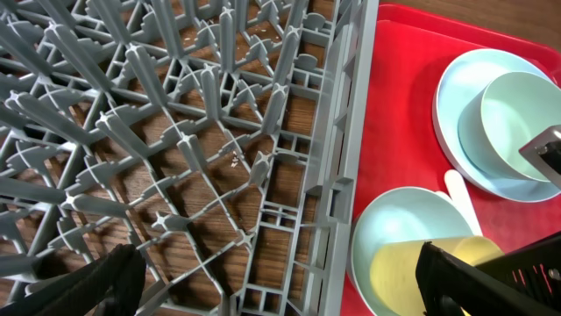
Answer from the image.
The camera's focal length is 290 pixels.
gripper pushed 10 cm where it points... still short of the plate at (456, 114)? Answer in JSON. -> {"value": true}
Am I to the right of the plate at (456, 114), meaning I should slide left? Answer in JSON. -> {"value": false}
